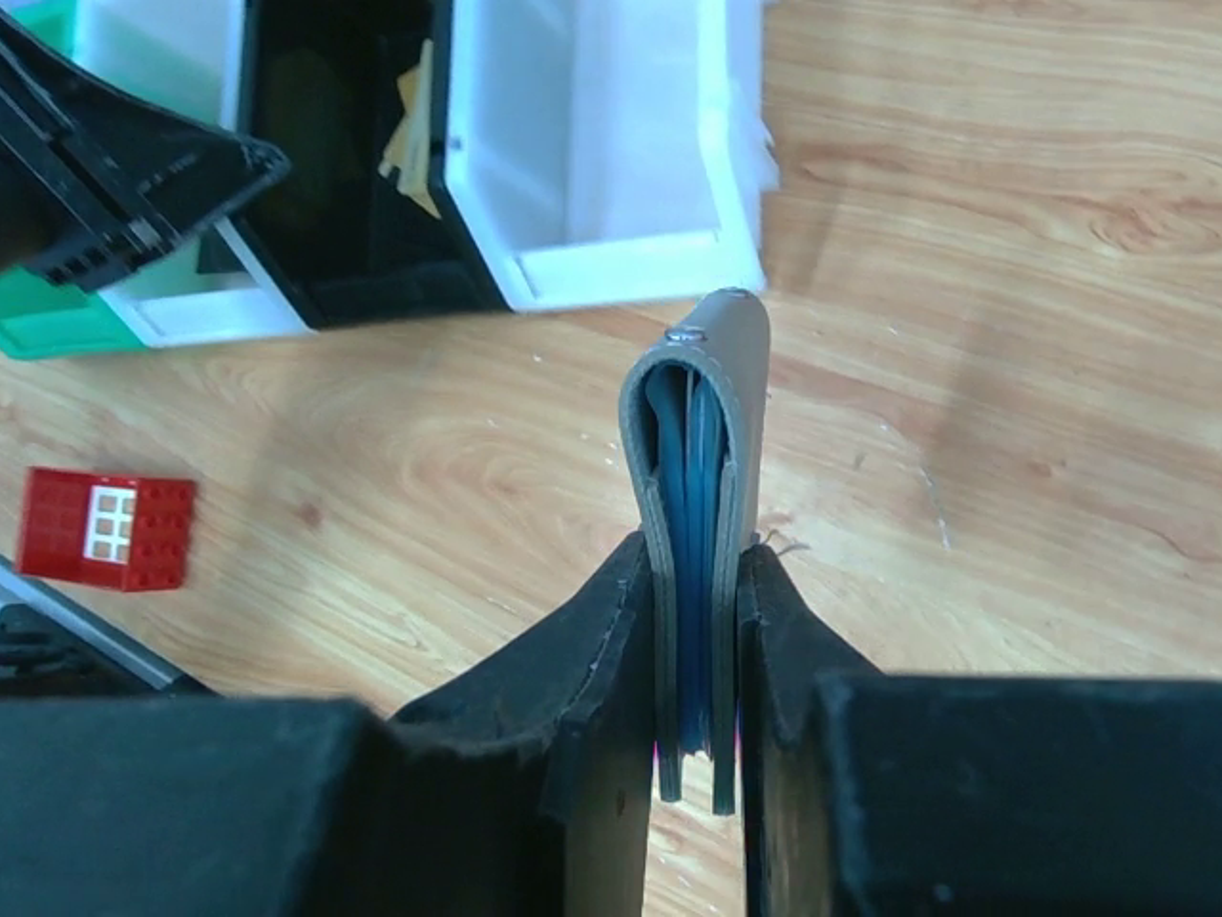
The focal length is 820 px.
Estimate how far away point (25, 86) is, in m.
0.284
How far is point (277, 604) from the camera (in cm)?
44.6
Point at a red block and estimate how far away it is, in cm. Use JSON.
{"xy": [102, 520], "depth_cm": 45.5}
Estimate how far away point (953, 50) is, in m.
0.345
